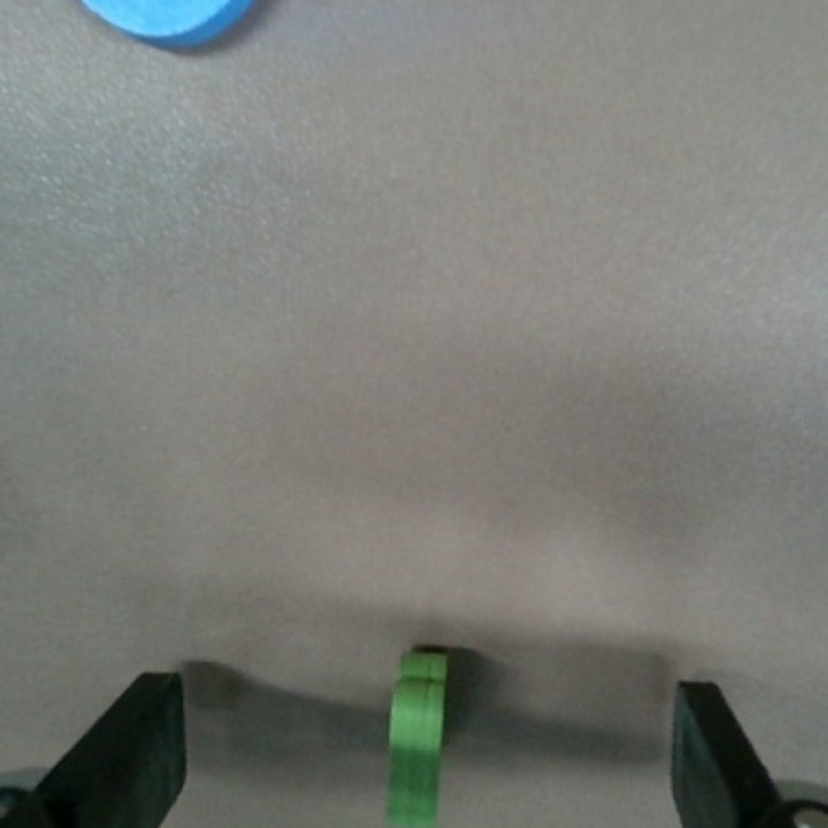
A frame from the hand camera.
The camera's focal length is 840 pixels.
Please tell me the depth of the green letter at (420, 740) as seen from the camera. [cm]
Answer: 13.0
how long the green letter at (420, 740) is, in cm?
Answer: 2.7
